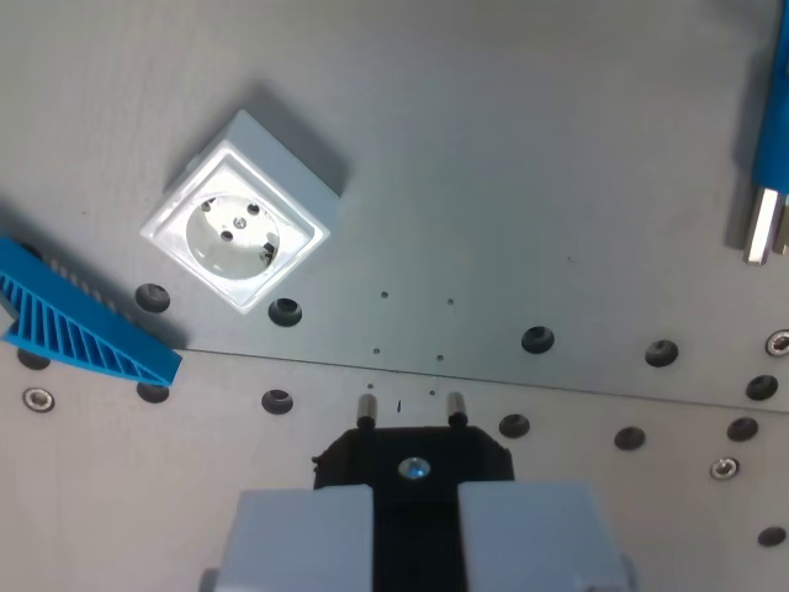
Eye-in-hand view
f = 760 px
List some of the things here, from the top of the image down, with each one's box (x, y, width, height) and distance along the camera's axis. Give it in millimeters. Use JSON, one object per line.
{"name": "white power socket", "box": [141, 111, 198, 202], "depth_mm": 343}
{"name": "blue plastic part", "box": [0, 238, 181, 148], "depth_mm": 371}

